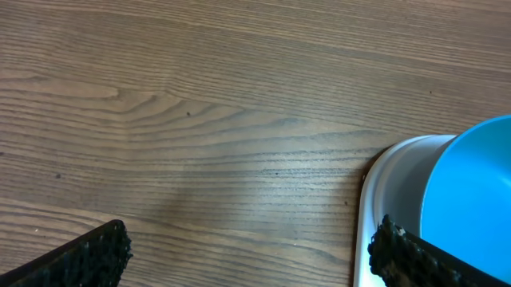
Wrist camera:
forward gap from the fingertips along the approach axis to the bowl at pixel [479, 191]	105 millimeters
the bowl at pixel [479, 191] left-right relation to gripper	right
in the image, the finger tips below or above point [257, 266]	above
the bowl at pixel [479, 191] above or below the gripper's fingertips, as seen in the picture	above
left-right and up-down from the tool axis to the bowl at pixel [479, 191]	187 millimeters right / 58 millimeters down
